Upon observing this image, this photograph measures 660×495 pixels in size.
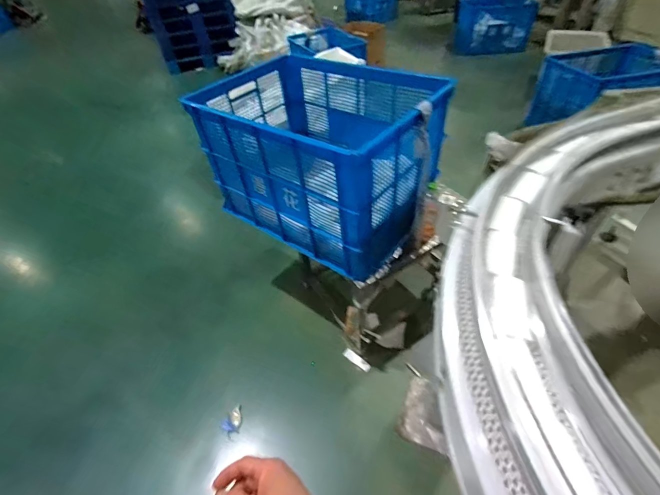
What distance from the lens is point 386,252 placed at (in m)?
1.260

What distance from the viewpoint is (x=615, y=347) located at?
1548 mm

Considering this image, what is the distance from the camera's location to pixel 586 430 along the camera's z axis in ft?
1.598

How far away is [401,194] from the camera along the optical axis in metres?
1.150

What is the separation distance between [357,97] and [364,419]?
133.6cm

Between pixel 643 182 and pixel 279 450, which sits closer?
pixel 643 182

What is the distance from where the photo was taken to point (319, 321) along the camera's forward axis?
160.3cm

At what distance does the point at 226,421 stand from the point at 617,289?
6.552 ft

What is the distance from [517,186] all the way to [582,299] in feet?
4.241

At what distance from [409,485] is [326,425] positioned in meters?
0.384

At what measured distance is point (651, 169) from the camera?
1.003m

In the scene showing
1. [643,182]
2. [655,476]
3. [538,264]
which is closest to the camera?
[655,476]

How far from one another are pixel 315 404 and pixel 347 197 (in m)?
0.965

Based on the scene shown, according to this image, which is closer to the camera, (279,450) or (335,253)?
(335,253)

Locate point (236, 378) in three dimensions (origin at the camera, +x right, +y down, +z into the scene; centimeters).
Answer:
(-41.4, 58.0, 150.8)

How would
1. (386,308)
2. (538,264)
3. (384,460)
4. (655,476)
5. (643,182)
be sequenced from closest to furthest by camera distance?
1. (655,476)
2. (538,264)
3. (643,182)
4. (384,460)
5. (386,308)

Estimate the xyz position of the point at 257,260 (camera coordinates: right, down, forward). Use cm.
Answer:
(-37.9, 6.7, 179.1)

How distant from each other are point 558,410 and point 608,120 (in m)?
0.852

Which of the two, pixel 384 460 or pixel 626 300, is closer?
pixel 384 460

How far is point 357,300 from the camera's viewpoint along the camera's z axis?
1.265m

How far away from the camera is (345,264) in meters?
1.202

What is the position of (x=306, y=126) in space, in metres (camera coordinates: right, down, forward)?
(-0.110, -0.572, 1.617)

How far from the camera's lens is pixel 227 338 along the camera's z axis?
1579 mm
